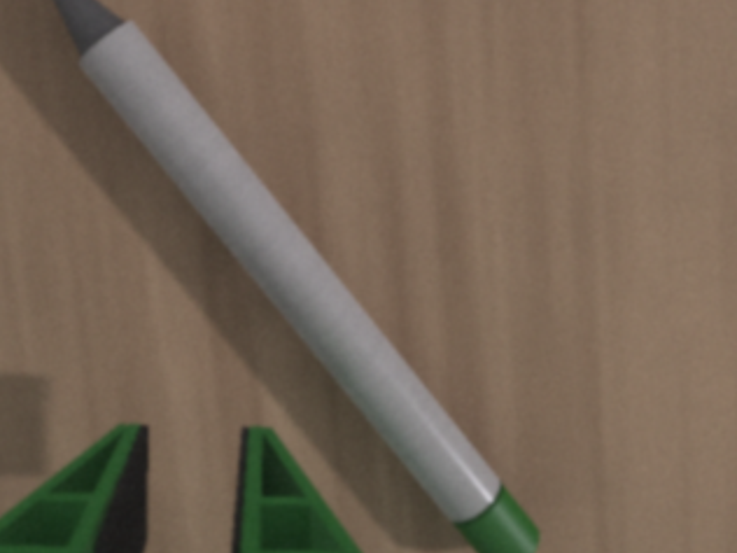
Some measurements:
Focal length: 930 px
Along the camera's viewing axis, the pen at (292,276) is 14.2 cm out.
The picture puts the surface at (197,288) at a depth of 15.1 cm.
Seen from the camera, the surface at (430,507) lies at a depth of 16.3 cm.
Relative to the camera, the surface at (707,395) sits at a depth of 16.4 cm.
